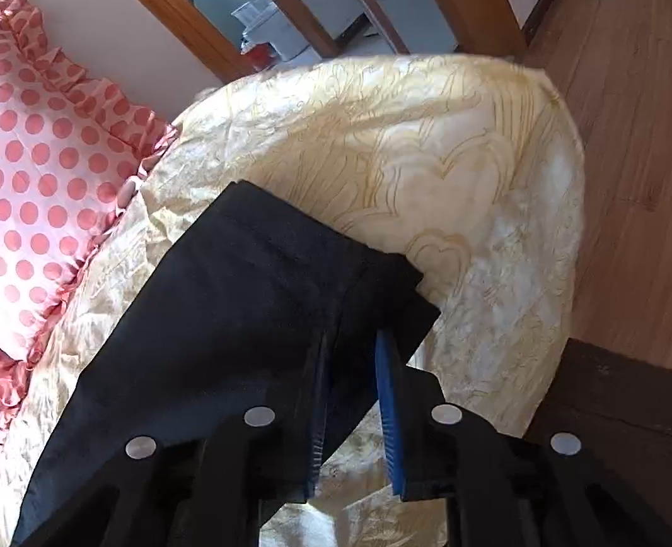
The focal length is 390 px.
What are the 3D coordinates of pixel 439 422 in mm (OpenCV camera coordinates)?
(21, 32, 76)

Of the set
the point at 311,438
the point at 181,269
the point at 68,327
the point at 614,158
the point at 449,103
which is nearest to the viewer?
the point at 311,438

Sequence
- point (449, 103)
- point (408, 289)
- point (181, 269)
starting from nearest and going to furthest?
point (408, 289), point (449, 103), point (181, 269)

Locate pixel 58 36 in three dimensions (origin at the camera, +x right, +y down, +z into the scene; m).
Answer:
(-0.451, -0.363, 0.413)

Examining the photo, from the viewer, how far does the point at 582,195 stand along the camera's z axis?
181 mm

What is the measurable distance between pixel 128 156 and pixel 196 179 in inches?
9.08

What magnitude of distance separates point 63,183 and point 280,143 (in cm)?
33.4

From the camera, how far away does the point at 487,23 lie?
1.162m

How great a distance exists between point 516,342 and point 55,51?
0.673 meters

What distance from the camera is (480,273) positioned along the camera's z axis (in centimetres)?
14.2

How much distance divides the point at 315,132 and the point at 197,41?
52.9 cm

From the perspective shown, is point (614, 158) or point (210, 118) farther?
point (614, 158)

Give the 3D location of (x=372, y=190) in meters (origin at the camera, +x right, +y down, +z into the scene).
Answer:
(0.016, -0.037, 0.170)

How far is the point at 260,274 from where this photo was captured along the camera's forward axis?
17.0 cm

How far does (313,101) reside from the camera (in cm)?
24.9

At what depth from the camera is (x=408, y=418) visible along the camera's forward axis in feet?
0.262

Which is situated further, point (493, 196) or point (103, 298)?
point (103, 298)

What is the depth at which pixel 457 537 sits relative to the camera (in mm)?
51

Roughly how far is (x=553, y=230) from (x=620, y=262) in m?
0.797

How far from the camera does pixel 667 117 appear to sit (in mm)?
763

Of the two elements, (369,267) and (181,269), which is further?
(181,269)

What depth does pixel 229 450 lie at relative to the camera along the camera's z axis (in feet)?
0.226

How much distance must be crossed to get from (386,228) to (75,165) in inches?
17.23
